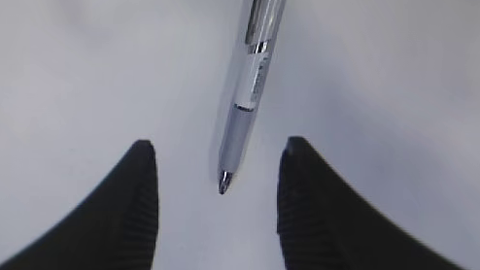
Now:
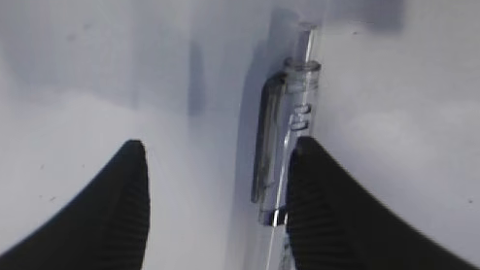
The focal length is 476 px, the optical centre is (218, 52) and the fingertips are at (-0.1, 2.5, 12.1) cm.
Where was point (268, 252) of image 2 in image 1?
[251, 67]
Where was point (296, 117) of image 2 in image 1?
out of view
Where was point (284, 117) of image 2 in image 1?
out of view
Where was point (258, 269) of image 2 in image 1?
[244, 79]
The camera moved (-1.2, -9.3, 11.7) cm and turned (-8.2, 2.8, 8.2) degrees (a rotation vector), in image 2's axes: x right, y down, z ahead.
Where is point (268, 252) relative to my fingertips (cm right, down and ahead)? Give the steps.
In image 1: (251, 67)
Lens distortion: small
Without the rotation = (251, 67) rotated by (8.2, -2.8, -8.2) degrees = (225, -4)
Parallax in y = -4 - 252 = -256 px
Pixels from centre = -4 - 52 = -56 px
Depth = (focal length * move down - pixels from centre * move ahead) / parallax = (476 * (-9.3) - (-56) * 11.7) / (-256) = (-4426.8 - (-655.2)) / (-256) = -3771.6 / (-256) = 14.7 cm
Right of the camera = (x - centre x) * depth / focal length = (268 - 218) * 14.7 / 476 = 1.5 cm
Down from the camera = (y - centre y) * depth / focal length = (252 - 52) * 14.7 / 476 = 6.2 cm
Offset = (right, down, depth) - fingertips = (1.5, 6.2, 14.7) - (-0.1, 2.5, 12.1) = (1.6, 3.7, 2.6) cm
Is that point where the fingertips would close? no
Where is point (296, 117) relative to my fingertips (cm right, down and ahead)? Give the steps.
In image 1: out of view, so can't triangulate
Estimated depth: about 13.9 cm
Right of the camera = (x - centre x) * depth / focal length = (296 - 218) * 13.9 / 476 = 2.3 cm
Down from the camera = (y - centre y) * depth / focal length = (117 - 52) * 13.9 / 476 = 1.9 cm
Offset = (right, down, depth) - fingertips = (2.3, 1.9, 13.9) - (-0.1, 2.5, 12.1) = (2.4, -0.6, 1.8) cm
Is that point where the fingertips would close? no
